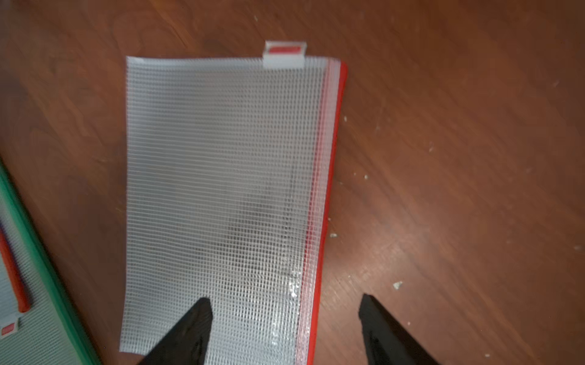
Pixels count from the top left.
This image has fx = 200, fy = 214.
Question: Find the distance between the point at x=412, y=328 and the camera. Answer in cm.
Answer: 15.4 cm.

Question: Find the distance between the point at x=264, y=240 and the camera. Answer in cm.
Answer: 17.0 cm.

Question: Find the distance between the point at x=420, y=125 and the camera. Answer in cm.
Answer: 14.7 cm.

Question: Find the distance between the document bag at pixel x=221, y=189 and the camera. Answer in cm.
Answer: 17.3 cm.

